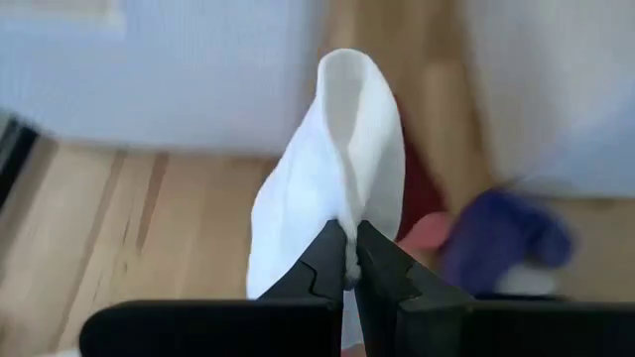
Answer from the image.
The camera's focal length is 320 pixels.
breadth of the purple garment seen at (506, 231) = 2.7 inches.
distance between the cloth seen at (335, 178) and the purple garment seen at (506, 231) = 9.4 inches.
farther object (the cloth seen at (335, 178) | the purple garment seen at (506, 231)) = The purple garment.
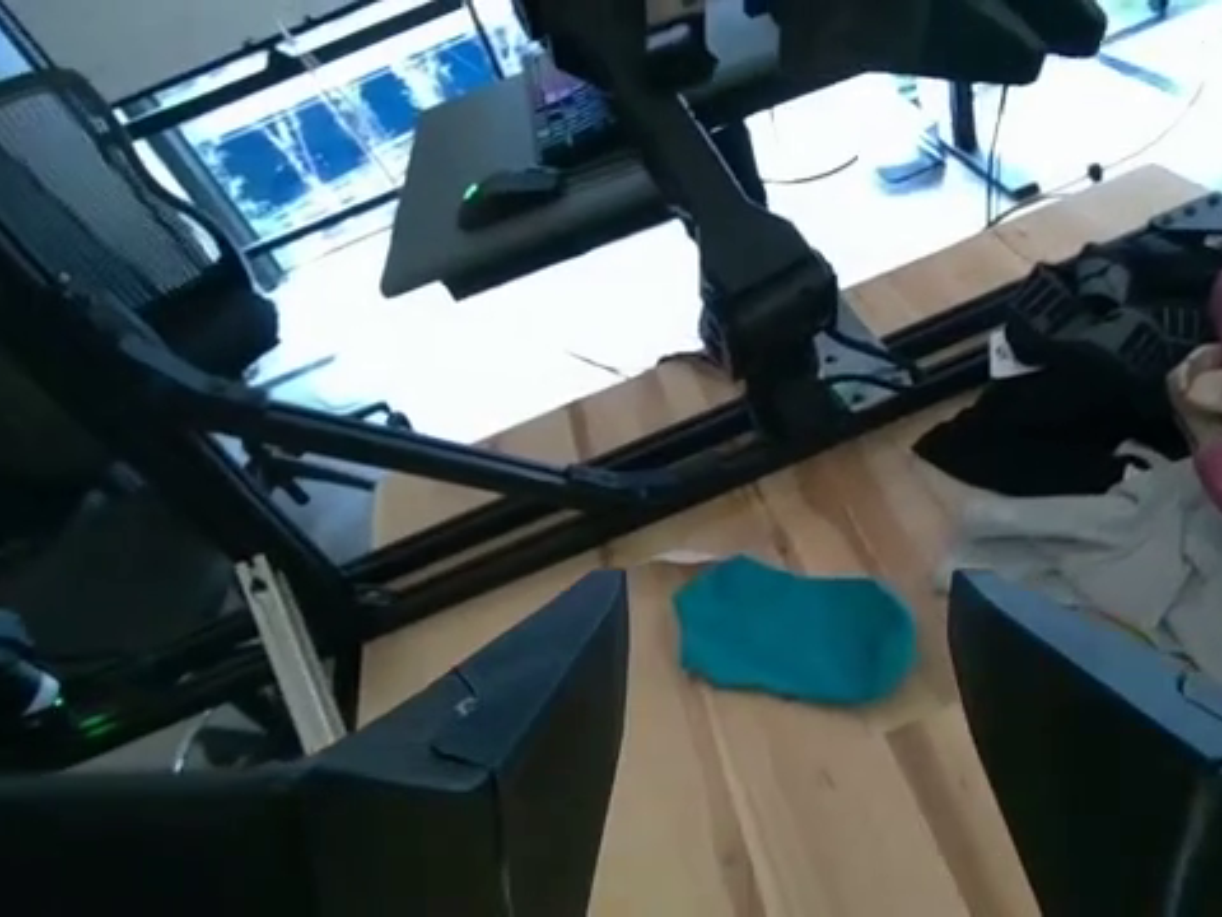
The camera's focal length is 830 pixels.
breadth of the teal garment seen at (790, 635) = 3.0 inches.
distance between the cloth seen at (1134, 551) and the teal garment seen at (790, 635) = 7.8 inches.
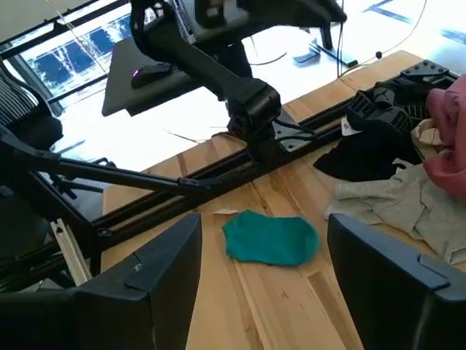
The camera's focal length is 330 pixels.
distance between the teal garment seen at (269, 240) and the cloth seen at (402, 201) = 7.8 inches.
